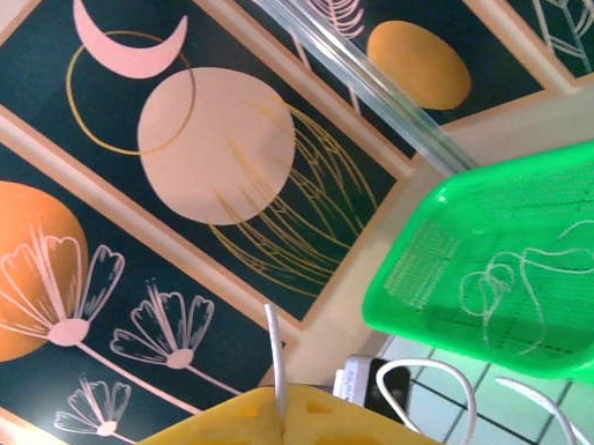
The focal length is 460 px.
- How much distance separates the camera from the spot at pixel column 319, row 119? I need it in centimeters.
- The camera is 78.8 cm from the spot at pixel column 319, row 119.
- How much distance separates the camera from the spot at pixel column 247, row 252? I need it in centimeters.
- Looks like 74.2 cm.
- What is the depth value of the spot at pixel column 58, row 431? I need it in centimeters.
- I'd say 63.6 cm.
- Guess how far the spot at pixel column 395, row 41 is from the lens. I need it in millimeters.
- That's 704 mm.
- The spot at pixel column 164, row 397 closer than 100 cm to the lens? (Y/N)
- Y
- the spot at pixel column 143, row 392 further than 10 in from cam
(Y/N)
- Y
